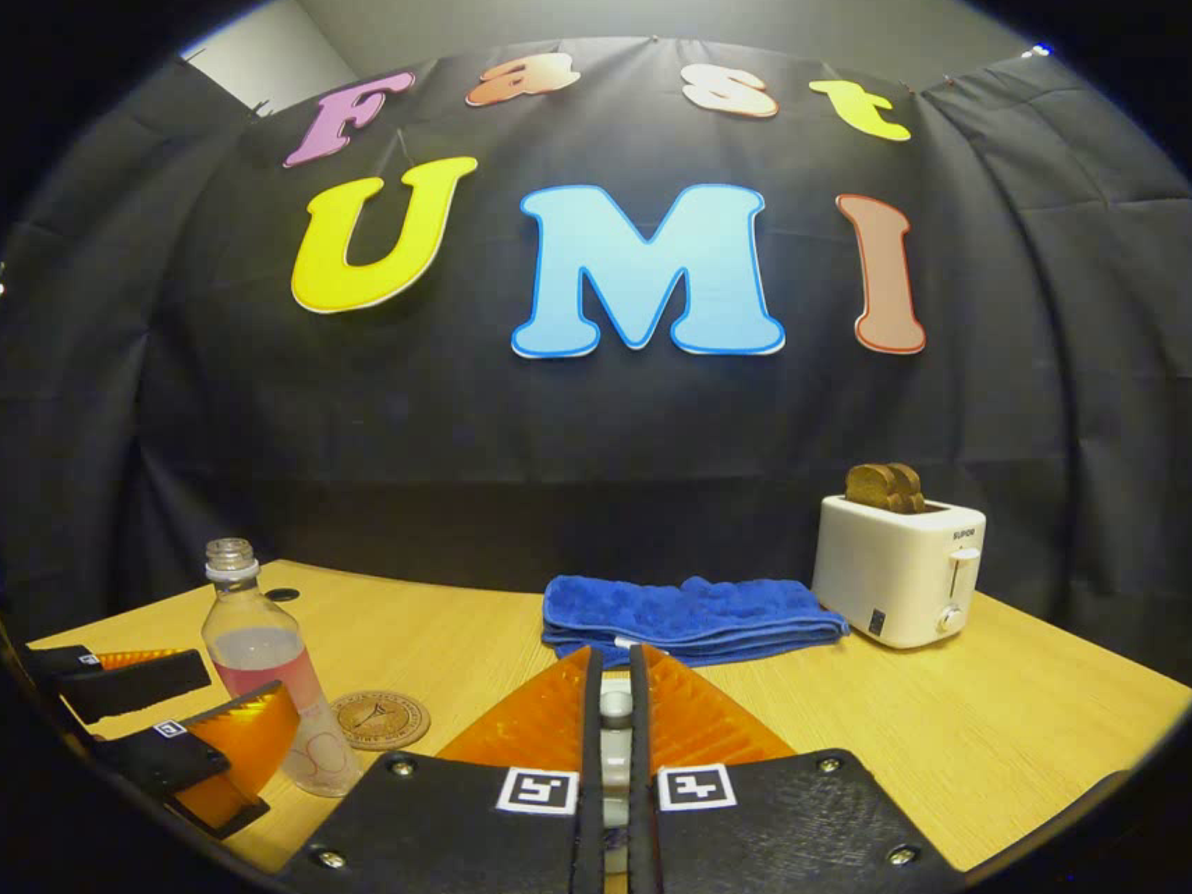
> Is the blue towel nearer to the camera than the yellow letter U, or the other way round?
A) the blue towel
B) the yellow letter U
A)
